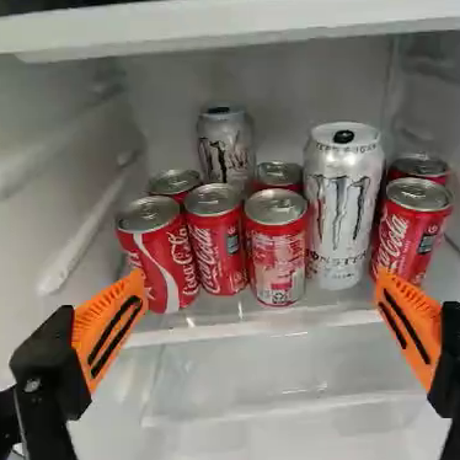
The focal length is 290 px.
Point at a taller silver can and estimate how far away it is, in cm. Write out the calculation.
Position in the image: (343, 208)
Opposite edges: (309, 206), (374, 206)
Size in the image = 374 − 309 = 65 px
Actual size ≈ 5.4 cm
Distance = focal length × actual size ÷ size in the image = 290 × 5.4 ÷ 65 = 24.1 cm
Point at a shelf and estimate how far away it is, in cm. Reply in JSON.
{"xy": [249, 329], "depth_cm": 25.6}
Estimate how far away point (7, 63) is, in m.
0.196
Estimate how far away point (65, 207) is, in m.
0.251
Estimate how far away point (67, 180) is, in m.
0.255
